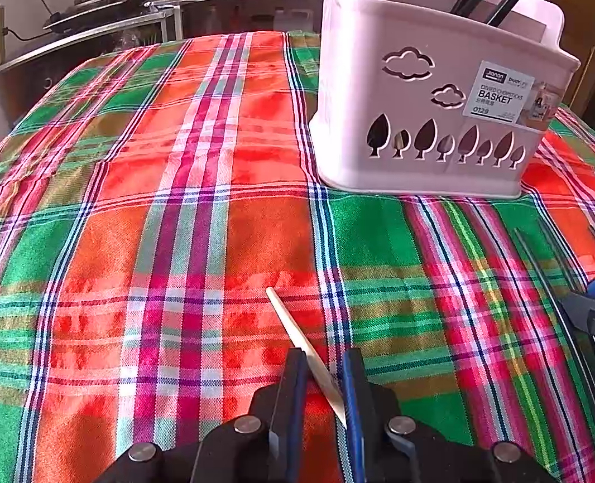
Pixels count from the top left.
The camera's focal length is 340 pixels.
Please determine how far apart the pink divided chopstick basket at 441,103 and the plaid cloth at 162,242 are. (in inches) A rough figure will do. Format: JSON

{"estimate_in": 6}

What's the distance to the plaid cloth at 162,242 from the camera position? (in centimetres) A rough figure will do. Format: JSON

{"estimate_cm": 16}

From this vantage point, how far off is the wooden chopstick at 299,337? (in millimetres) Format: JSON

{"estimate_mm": 132}

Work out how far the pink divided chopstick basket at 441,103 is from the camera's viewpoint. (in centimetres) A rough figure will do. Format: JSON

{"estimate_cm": 16}

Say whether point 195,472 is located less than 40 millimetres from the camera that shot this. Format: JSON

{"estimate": false}

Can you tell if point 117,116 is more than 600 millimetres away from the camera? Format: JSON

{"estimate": false}

